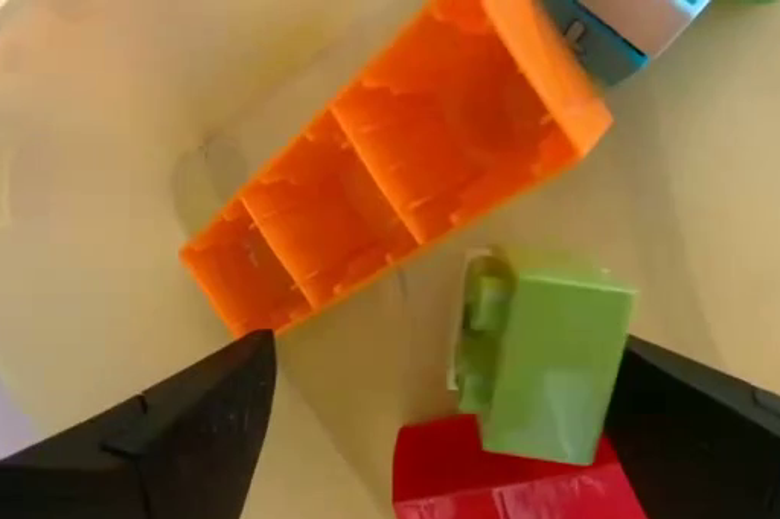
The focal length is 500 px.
1. How far off is the orange block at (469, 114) from whoever took this picture, in mm?
Along the camera's viewing axis, the orange block is 96 millimeters out.
2. Please state the horizontal and vertical adjustment that aligns the gripper's axis with the orange block. Give it in mm.
To face the orange block head-on, the hand should translate 4 millimeters to the right and 50 millimeters up.
